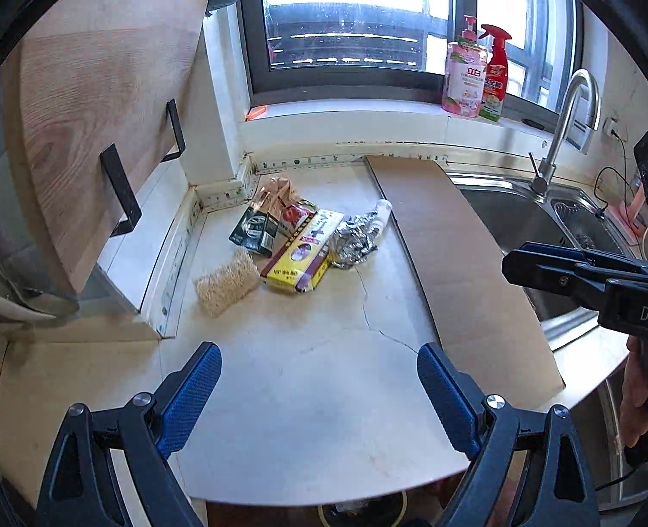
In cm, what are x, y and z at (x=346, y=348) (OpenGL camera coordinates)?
(2.4, -8.7, -26.2)

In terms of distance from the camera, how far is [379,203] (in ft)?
1.26

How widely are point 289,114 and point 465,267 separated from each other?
407 millimetres

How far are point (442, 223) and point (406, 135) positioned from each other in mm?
247

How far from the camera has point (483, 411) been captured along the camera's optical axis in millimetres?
64

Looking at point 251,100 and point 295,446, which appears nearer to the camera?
point 295,446

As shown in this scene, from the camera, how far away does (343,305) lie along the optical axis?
29.8 cm

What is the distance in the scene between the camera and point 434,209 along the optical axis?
0.40 m

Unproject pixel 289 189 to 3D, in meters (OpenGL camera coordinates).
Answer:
(-0.045, 0.096, -0.332)

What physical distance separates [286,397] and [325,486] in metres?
0.10

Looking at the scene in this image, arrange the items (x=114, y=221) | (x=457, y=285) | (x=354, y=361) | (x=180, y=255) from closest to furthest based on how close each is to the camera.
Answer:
1. (x=114, y=221)
2. (x=354, y=361)
3. (x=457, y=285)
4. (x=180, y=255)

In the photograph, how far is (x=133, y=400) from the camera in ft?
0.20

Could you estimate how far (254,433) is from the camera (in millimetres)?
203

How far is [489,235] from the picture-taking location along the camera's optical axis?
0.36 m

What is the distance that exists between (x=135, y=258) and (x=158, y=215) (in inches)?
3.40

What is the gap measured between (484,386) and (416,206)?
28.9 centimetres

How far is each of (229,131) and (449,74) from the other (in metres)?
0.49

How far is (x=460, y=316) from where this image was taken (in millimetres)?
271

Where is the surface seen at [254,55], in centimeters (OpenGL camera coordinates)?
(-15.3, 48.0, -45.2)

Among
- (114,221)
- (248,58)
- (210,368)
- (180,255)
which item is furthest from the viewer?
(248,58)

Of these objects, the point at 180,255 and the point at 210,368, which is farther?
the point at 180,255

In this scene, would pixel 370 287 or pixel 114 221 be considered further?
pixel 370 287

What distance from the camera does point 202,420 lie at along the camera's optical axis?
207 mm
